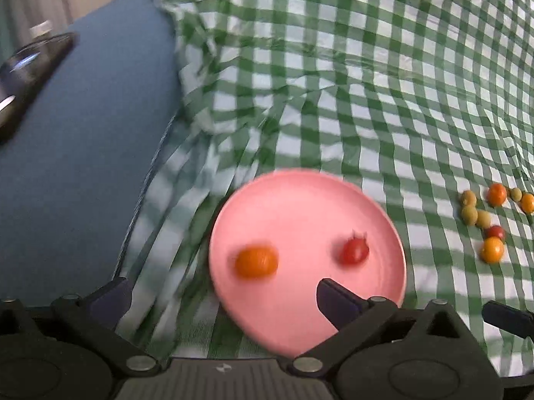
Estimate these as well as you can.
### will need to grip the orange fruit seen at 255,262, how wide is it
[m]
It's about 0.038 meters across.

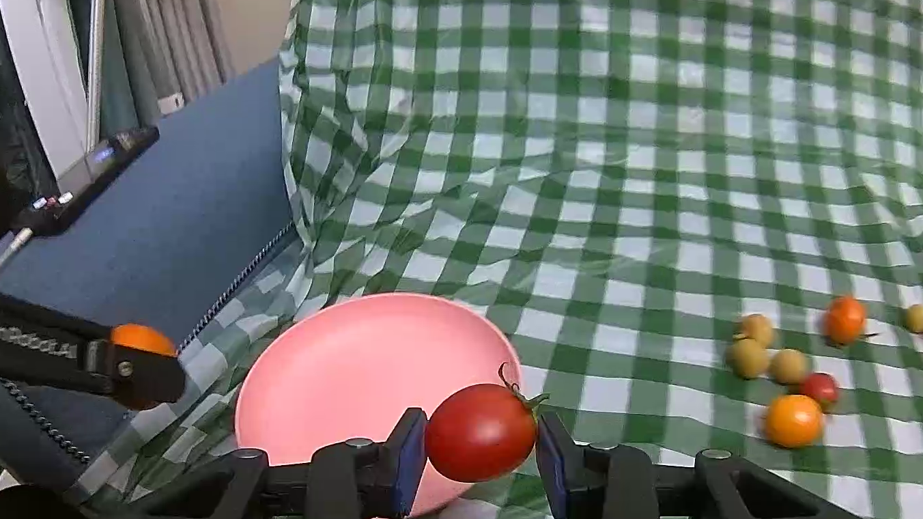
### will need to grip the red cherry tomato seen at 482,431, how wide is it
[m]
It's about 0.028 meters across.

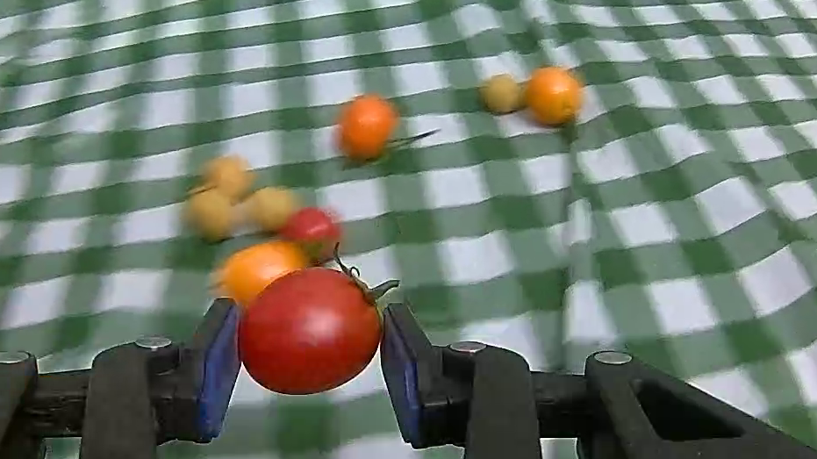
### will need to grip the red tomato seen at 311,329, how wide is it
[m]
It's about 0.028 meters across.

